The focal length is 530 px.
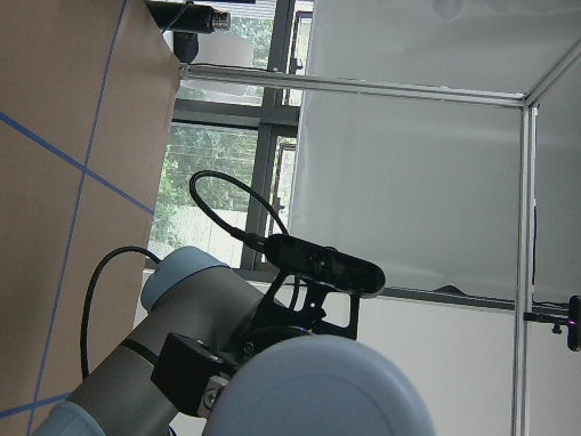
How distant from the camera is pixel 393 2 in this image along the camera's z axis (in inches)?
111.59

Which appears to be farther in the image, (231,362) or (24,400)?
(24,400)

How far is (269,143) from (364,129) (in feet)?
1.72

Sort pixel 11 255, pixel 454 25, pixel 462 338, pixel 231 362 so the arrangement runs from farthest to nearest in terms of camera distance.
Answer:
pixel 454 25
pixel 462 338
pixel 11 255
pixel 231 362

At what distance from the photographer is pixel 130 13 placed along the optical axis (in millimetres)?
1049

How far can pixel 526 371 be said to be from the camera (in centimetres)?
116.1

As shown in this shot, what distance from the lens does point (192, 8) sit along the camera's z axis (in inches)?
50.47

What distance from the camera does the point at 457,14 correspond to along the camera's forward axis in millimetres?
2825

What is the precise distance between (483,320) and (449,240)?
0.41 m

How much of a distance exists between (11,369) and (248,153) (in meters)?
2.20

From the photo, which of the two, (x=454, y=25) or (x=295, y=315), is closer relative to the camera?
(x=295, y=315)

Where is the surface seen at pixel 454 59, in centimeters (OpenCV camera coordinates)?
(88.2, -84.9, 279.8)

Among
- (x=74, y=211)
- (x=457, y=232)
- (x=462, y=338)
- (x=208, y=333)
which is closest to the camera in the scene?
(x=208, y=333)

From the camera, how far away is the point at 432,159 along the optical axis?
2.66 metres

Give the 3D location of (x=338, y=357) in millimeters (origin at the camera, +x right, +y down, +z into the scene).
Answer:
(11, 33, 127)

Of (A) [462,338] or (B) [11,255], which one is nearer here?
(B) [11,255]

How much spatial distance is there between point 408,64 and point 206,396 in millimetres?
2781

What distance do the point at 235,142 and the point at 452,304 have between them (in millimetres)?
1413

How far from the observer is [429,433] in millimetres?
121

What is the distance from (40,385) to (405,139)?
7.061 feet

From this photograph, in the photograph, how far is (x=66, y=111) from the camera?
2.815ft

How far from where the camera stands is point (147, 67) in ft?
3.85

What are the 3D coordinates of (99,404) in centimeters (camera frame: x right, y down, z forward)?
(-13.4, 13.2, 38.1)
